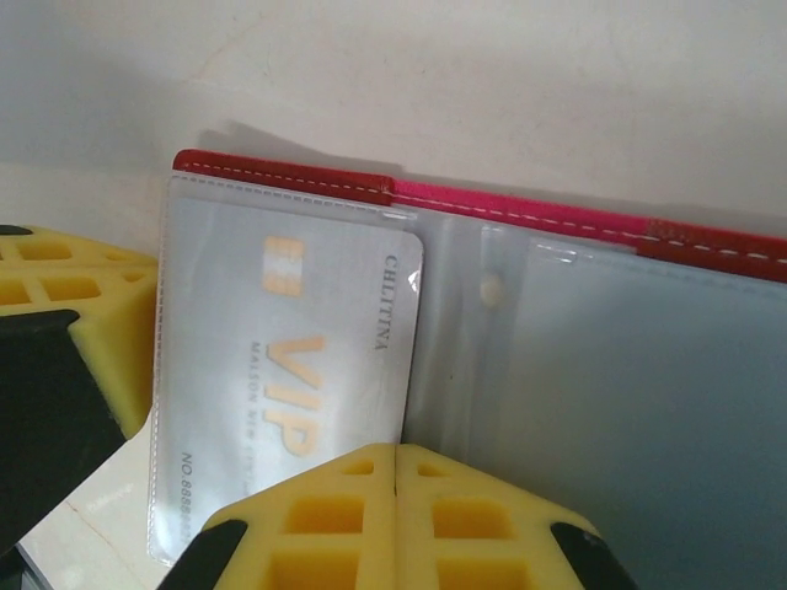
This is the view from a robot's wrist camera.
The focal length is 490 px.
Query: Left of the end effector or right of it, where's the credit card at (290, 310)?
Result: Left.
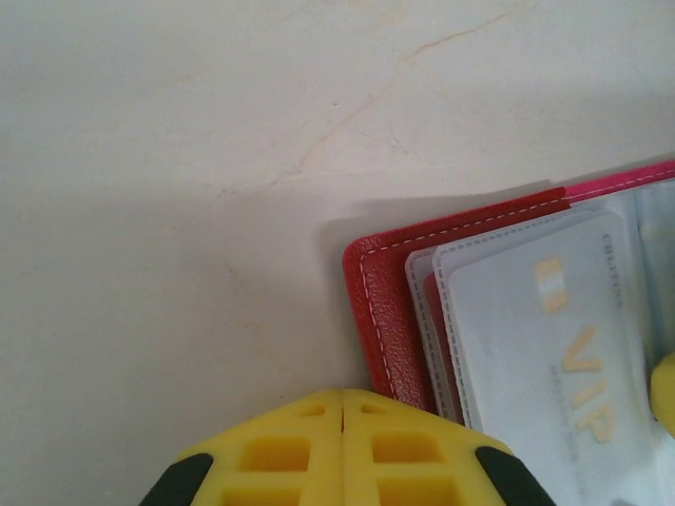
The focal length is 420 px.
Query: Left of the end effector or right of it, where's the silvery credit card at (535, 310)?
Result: Right.
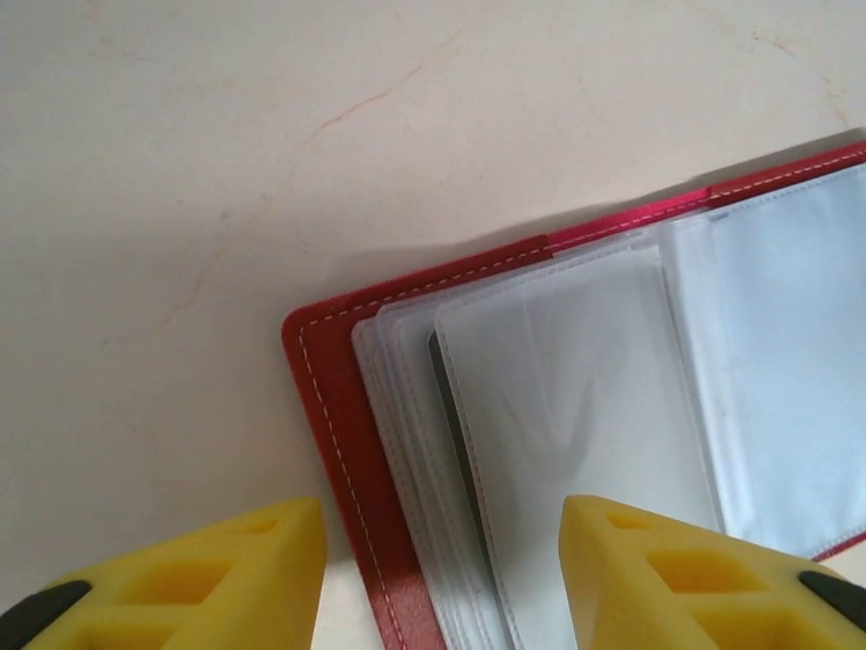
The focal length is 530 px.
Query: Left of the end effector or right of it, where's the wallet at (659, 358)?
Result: Right.
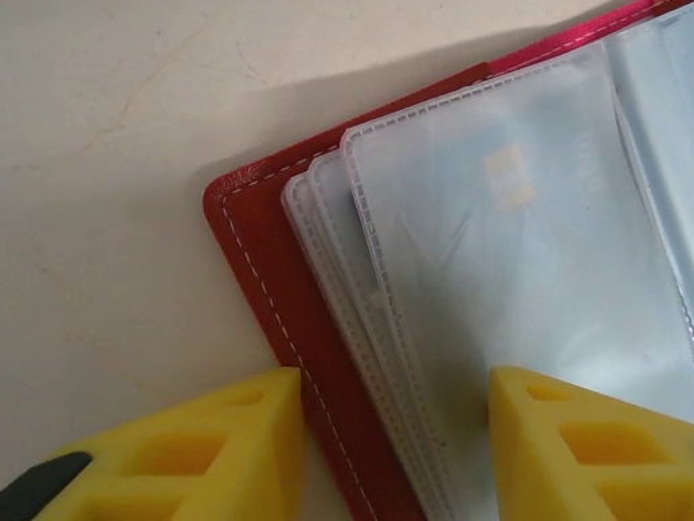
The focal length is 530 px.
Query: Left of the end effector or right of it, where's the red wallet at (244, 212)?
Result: Left.
